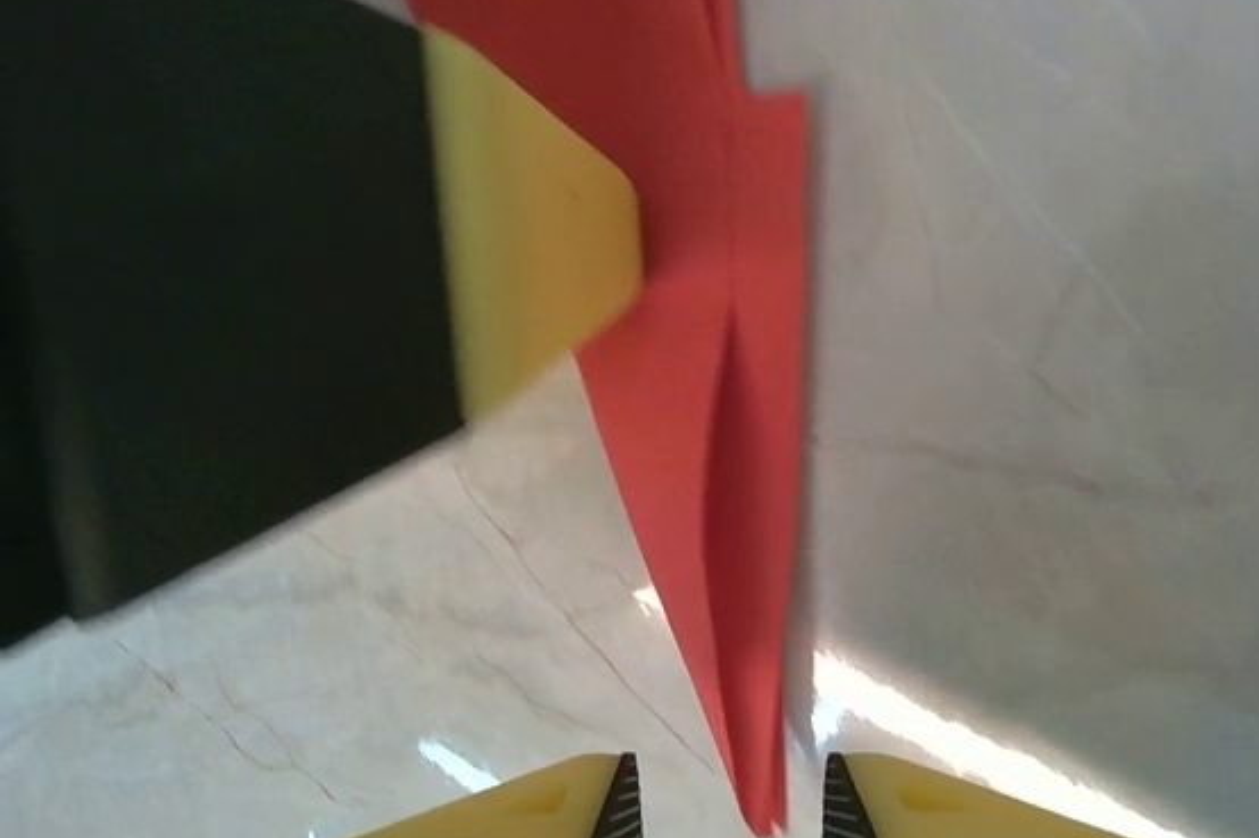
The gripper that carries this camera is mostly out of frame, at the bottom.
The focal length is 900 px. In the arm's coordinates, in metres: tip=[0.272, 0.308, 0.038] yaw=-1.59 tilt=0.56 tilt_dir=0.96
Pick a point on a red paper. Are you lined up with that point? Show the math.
Red paper: pixel (607, 14)
Going straight down, the gripper lands at: (826, 699)
Offset right in the image ≈ -0.029 m
Offset up in the image ≈ 0.087 m
Image right, in the arm's axes = (cos(yaw), sin(yaw)) = (cos(-1.59), sin(-1.59)) = (-0.019, -1.000)
Image up, in the arm's axes = (-sin(yaw), cos(yaw)) = (1.000, -0.019)
Move = offset right · image right + offset up · image up = -0.029 · (-0.019, -1.000) + 0.087 · (1.000, -0.019) = (0.088, 0.027) m
Target = tip + move = (0.272, 0.308) + (0.088, 0.027) = (0.360, 0.335) m
Length of the move = √(0.088² + 0.027²) = 0.092 m
Lined up (within 0.02 m)? 0.092 ≥ 0.02, so no
